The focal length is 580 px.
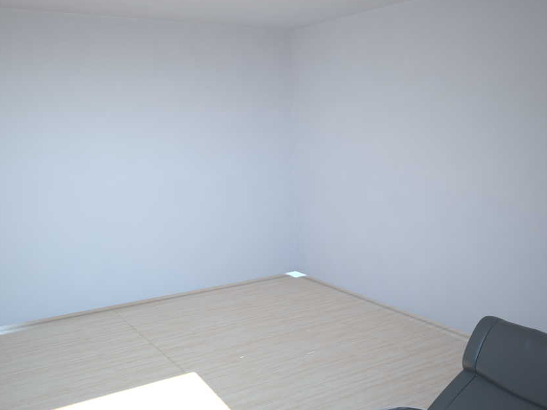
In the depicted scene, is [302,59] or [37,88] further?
[302,59]

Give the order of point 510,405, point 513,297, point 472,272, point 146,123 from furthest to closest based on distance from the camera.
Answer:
point 146,123 → point 472,272 → point 513,297 → point 510,405

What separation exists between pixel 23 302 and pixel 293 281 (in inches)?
116

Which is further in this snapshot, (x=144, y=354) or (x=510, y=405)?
(x=144, y=354)

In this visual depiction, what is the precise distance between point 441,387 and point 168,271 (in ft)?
10.7

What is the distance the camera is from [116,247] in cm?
596

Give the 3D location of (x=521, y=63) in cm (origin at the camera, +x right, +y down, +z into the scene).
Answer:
(185, -106, 433)

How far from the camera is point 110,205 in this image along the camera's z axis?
588cm

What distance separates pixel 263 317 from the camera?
18.5 ft

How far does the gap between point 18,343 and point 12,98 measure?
221cm

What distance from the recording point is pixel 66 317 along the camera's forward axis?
577 cm

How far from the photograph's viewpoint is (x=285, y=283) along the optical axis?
6.81 metres

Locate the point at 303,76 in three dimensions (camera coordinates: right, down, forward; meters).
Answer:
(0.35, -1.48, 6.69)

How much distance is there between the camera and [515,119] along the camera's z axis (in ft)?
14.5

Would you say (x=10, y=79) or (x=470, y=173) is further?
(x=10, y=79)

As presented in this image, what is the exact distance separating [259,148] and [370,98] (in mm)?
1538

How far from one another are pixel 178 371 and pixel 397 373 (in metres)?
1.66

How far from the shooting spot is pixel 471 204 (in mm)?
4841

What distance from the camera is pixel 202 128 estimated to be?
633cm

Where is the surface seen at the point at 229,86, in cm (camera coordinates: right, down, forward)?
(-49, -132, 645)

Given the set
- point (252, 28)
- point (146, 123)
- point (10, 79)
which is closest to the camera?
point (10, 79)

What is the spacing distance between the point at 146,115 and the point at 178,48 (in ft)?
2.60

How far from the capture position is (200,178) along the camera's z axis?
251 inches
